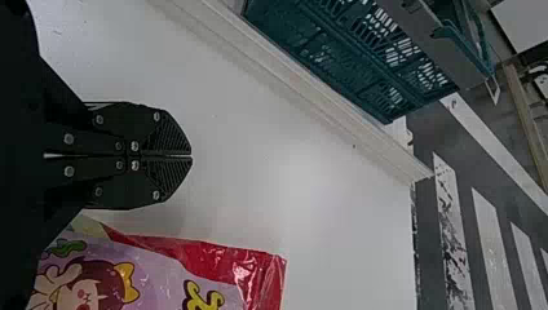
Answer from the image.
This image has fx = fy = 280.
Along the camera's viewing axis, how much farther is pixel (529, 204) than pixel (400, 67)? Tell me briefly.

Around 358.9cm deeper.

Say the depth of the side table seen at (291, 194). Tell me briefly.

That's 29.8cm.

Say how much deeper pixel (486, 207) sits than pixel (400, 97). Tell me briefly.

242.9cm farther.

